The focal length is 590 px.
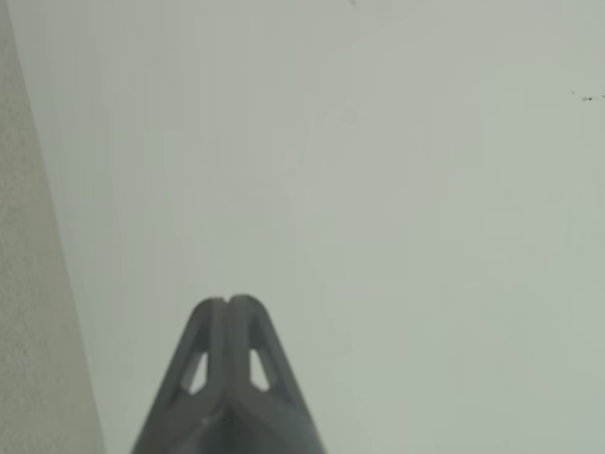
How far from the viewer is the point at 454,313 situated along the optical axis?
2.402 feet

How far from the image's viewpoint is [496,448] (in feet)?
2.57

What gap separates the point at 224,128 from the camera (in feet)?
1.96

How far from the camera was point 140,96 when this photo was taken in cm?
57.3

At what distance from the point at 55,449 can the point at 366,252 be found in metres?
0.42

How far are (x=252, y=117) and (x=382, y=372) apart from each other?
38.3 cm

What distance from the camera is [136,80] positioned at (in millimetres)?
565

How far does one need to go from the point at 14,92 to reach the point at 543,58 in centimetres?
49.2

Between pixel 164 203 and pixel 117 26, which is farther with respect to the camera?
pixel 164 203

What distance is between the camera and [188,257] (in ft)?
2.18

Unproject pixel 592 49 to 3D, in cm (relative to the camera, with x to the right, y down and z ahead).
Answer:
(27.9, -17.2, 59.9)

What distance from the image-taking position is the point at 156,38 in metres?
0.55

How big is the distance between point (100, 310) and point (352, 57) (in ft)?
1.34

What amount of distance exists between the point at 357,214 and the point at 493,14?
0.24 meters

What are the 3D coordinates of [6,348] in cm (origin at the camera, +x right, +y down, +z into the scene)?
(-15.5, 6.3, 28.8)

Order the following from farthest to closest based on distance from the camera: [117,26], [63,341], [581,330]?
[581,330], [117,26], [63,341]

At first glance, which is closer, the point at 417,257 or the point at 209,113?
the point at 209,113

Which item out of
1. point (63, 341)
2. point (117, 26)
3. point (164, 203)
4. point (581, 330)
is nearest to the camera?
point (63, 341)

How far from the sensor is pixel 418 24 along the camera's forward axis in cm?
57.2

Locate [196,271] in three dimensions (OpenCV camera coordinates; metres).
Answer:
(-0.126, 0.052, 0.677)

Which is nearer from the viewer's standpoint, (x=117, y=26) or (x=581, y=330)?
(x=117, y=26)

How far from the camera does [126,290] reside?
0.68 metres

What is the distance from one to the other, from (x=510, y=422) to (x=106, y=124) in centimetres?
62.0
